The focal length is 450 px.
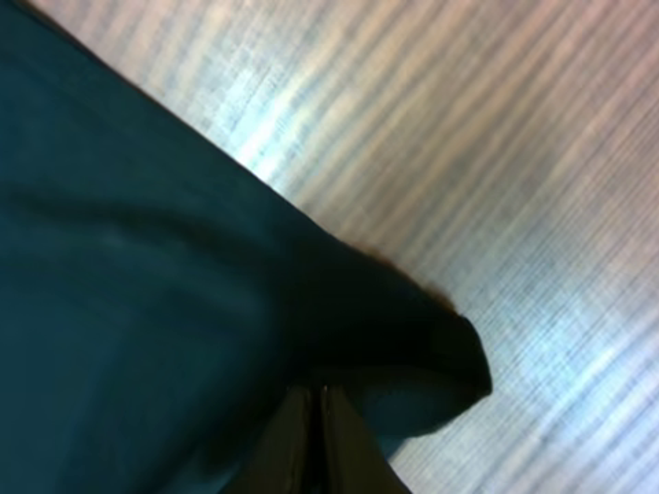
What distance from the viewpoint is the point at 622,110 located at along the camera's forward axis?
0.530 feet

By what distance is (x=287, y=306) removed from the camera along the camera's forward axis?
0.600ft

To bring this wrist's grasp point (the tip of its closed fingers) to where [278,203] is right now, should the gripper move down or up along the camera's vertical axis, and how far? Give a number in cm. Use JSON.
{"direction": "up", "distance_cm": 5.1}

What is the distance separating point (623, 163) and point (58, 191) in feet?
0.72

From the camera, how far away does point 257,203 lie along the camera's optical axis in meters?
0.17

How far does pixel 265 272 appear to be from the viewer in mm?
180

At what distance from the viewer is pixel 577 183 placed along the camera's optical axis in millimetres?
168

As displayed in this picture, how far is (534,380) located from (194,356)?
14.3cm

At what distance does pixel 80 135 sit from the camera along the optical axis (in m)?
0.17

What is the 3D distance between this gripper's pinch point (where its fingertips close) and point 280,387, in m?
0.10

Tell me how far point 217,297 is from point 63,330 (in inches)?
2.90

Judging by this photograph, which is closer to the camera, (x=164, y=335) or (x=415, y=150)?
(x=415, y=150)

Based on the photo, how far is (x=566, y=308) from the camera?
7.01 inches

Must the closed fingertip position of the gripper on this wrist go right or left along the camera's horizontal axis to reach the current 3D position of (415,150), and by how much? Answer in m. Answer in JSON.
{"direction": "right", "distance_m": 0.035}

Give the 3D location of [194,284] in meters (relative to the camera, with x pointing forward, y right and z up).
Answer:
(0.181, -0.056, -0.016)

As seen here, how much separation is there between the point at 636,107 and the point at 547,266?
64 millimetres

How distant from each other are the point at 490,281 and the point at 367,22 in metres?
0.11

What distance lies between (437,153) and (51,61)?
0.15 meters

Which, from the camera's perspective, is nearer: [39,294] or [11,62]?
[11,62]

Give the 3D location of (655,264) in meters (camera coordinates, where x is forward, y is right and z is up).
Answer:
(0.172, 0.124, -0.007)

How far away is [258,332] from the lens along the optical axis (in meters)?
0.19

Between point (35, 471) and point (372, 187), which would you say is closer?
point (372, 187)

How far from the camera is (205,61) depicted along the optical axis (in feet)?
0.54

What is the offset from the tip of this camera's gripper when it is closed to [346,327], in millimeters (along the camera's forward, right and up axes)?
(90, 10, 1)

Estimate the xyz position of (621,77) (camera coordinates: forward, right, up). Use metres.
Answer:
(0.159, 0.103, 0.060)
